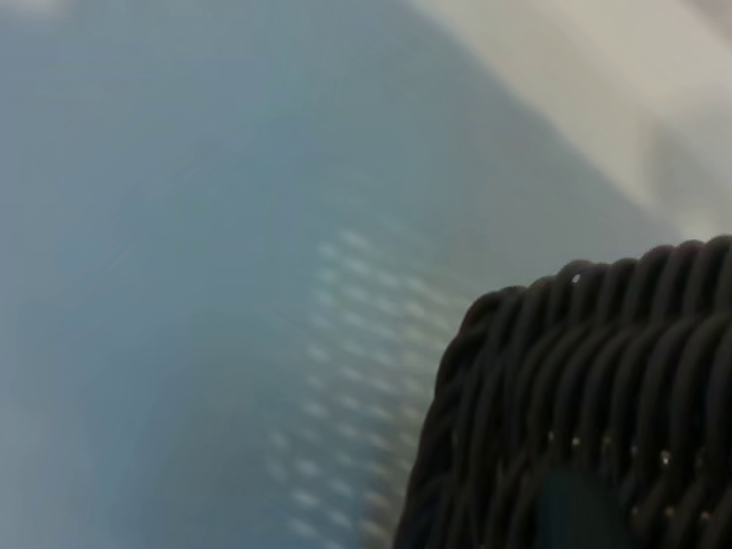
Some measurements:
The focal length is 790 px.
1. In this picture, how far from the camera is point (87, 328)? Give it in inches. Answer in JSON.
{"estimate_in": 4.7}
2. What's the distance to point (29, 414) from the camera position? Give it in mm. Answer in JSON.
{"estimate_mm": 112}
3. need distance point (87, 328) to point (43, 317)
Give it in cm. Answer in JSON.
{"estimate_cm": 0.7}
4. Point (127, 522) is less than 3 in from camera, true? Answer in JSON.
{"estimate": false}
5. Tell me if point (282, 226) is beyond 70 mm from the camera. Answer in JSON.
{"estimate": true}
